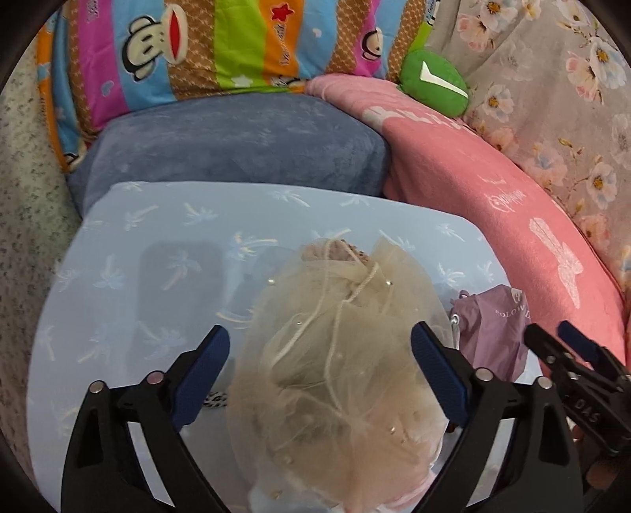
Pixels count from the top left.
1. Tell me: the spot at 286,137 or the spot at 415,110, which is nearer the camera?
spot at 286,137
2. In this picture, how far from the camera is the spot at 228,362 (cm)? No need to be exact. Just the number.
17
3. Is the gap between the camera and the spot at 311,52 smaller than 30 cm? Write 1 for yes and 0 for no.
0
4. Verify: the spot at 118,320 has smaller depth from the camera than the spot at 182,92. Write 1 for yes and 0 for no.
1
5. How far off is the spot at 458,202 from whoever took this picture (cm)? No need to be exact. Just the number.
44
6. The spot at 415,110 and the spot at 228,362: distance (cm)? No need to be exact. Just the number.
87
